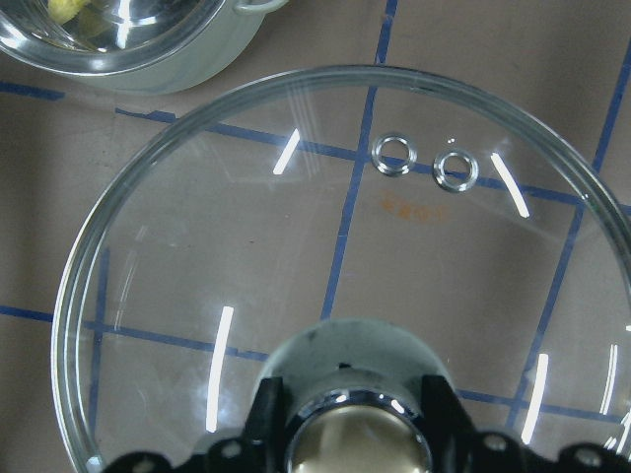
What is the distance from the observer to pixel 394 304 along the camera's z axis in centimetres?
49.6

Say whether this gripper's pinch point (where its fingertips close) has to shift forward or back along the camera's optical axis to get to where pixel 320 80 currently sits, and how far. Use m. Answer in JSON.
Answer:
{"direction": "forward", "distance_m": 0.044}

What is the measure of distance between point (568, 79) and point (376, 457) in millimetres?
446

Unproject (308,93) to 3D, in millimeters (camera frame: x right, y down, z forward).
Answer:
(-4, -65, 208)

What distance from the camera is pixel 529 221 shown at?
1.556ft

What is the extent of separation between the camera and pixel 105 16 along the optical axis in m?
0.388

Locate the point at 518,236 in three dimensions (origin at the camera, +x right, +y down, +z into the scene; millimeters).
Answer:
(209, -1, 478)

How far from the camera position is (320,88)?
0.208 m

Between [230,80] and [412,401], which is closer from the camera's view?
[412,401]

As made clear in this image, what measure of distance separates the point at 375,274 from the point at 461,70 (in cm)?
22.0

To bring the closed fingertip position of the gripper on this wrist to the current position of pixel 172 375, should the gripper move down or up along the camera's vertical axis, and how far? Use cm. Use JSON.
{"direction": "down", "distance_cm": 9.1}

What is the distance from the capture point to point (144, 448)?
1.594ft

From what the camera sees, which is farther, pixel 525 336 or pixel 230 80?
pixel 525 336

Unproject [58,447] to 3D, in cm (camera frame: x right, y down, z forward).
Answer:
(-30.5, 24.9, 53.7)

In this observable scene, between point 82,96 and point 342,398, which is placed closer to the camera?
point 342,398

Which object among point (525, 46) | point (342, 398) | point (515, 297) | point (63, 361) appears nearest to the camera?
point (342, 398)

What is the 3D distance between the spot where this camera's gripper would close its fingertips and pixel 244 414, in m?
0.376

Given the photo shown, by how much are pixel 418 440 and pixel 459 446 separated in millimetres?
13

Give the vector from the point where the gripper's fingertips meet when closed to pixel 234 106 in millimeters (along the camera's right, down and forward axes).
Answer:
(-49, -115, 43)

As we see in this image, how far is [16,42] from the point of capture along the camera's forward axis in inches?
12.45

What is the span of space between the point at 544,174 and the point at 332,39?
0.251 meters

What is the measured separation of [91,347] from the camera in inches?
19.17

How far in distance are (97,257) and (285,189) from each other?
0.940 ft

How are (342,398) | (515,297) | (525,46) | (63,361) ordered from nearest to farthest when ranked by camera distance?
(342,398), (63,361), (525,46), (515,297)

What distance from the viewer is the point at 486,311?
1.629ft

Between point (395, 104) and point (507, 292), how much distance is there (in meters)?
0.231

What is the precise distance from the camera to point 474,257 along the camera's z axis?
19.03 inches
